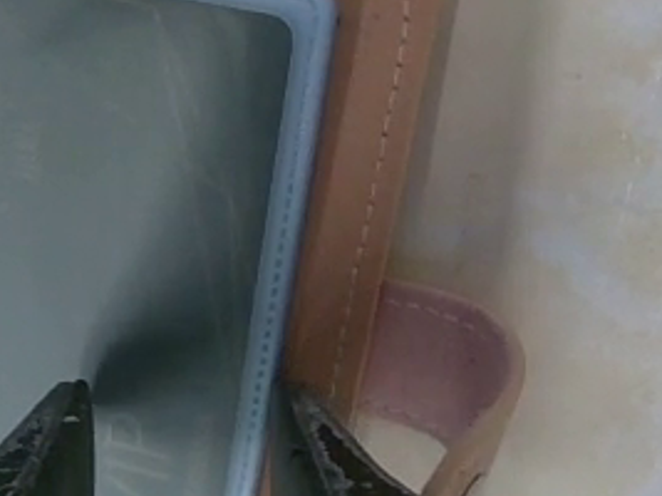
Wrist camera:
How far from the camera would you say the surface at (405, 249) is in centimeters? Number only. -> 14.4
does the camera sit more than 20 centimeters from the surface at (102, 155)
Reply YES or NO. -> NO
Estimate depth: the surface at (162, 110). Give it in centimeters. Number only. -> 13.5
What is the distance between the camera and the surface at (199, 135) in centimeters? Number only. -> 13.5
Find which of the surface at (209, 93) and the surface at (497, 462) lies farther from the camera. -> surface at (497, 462)
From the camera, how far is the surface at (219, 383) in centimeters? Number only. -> 14.7
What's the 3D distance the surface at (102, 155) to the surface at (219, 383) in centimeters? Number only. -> 3.5
